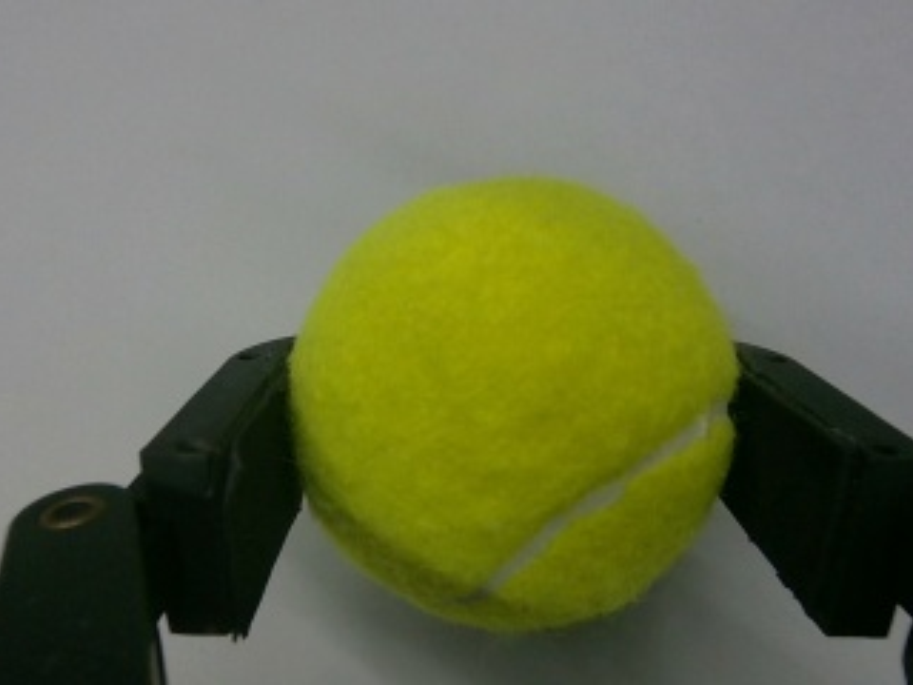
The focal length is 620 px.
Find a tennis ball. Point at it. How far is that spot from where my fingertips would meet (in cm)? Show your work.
Where the fingertips would meet: pixel (501, 378), depth ≈ 11.2 cm
Tennis ball: pixel (514, 366), depth ≈ 7.1 cm
Ahead = object depth - fingertip depth = 7.1 - 11.2 = -4.1 cm
Right of the fingertips ≈ -0.2 cm
Down from the fingertips ≈ -0.4 cm
Total distance = √(ahead² + right² + down²) = √((-4.1)² + (-0.2)² + (-0.4)²) = 4.1 cm
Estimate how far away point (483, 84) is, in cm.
16.7
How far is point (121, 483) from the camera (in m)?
0.133
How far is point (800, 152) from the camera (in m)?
0.155
